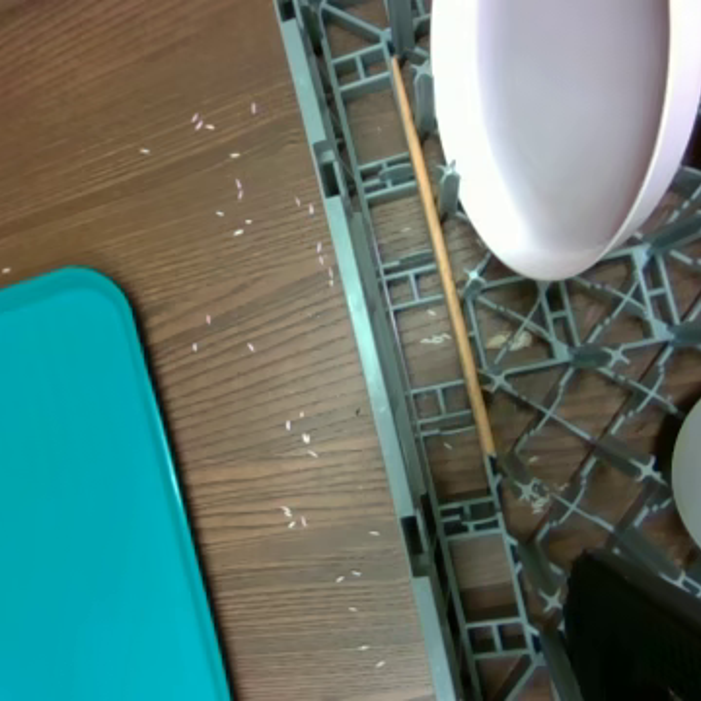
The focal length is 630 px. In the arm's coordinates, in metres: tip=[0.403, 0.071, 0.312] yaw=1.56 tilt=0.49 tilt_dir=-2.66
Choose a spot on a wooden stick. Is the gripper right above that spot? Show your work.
Wooden stick: pixel (400, 90)
Where the gripper would land: (376, 423)
Error right in the picture ~ 0.007 m
Error up in the picture ~ 0.191 m
Picture right, in the arm's axes = (cos(yaw), sin(yaw)) = (cos(1.56), sin(1.56)) = (0.011, 1.000)
Picture up, in the arm's axes = (-sin(yaw), cos(yaw)) = (-1.000, 0.011)
Move = error right * picture right + error up * picture up = 0.007 * (0.011, 1.000) + 0.191 * (-1.000, 0.011) = (-0.191, 0.009) m
Target = tip + move = (0.403, 0.071) + (-0.191, 0.009) = (0.212, 0.080) m
Length of the move = sqrt((-0.191)**2 + 0.009**2) = 0.191 m
Lined up (within 0.02 m)? 0.191 >= 0.02, so no
